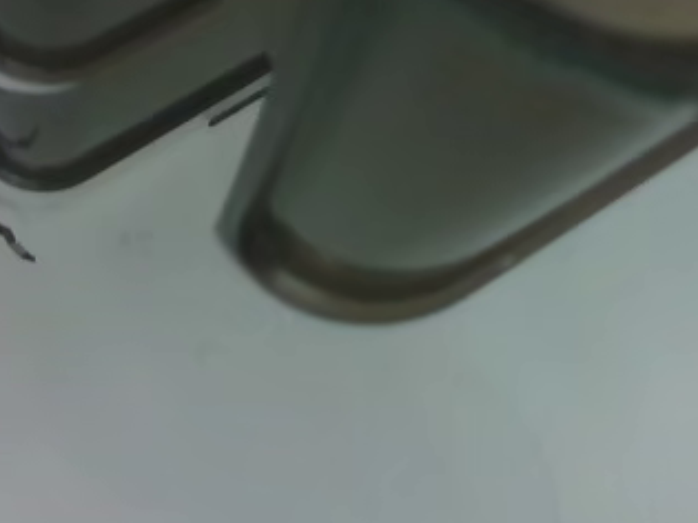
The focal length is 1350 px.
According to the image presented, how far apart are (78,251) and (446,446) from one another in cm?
10.0

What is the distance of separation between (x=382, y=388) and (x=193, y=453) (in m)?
0.048

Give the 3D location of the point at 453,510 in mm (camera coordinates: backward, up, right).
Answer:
(-328, -60, 25)

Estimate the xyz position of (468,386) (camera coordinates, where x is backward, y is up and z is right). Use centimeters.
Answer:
(-32.9, -3.0, 2.9)

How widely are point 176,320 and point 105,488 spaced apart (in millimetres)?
43

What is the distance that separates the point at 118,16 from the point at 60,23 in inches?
0.45

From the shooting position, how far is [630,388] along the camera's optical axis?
333mm

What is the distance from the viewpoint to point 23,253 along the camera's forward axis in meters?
0.318

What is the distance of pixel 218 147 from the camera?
32.4 cm

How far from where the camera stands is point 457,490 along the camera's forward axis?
0.328m

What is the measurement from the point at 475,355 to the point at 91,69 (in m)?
0.134

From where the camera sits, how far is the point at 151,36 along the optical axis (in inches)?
9.22

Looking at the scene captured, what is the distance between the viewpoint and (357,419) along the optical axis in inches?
12.83

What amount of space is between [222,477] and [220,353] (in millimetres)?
29

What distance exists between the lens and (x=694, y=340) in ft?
1.099

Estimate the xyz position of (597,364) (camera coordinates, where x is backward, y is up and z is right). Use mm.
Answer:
(-332, -25, 60)

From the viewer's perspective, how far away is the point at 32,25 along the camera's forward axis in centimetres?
20.8

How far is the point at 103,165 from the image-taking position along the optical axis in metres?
0.308
